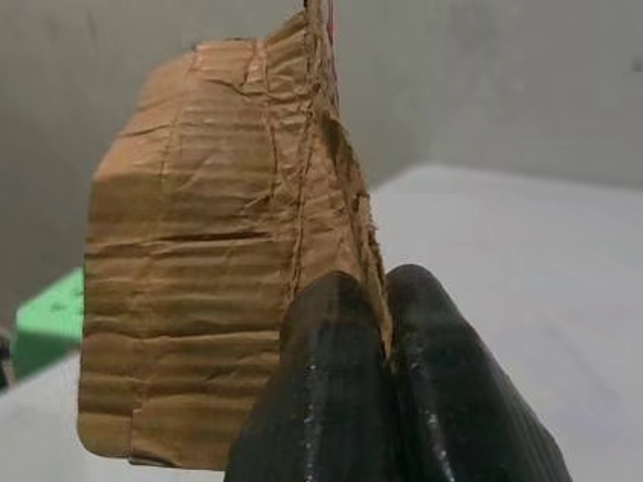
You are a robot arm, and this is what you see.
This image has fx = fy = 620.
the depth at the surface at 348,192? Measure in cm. 12.7
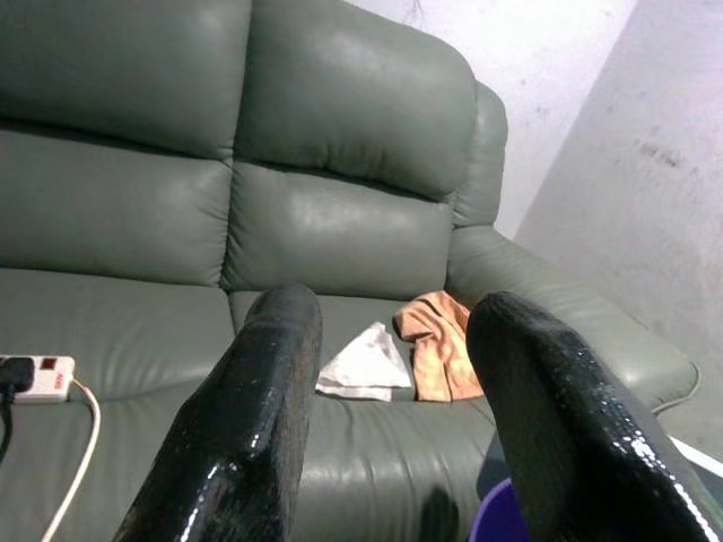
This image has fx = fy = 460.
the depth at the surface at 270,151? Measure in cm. 92.8
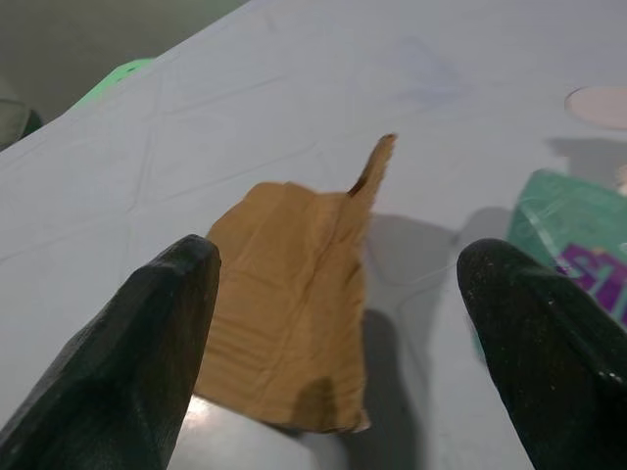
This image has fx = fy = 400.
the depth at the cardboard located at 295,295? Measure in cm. 16.4
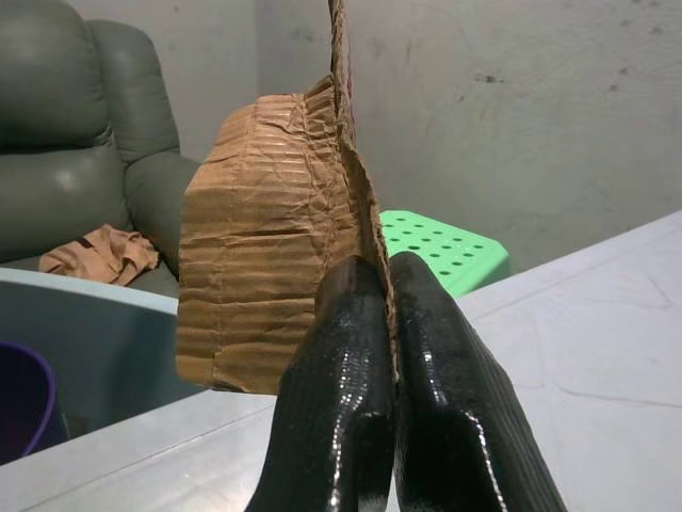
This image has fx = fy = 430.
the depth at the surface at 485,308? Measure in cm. 31.7
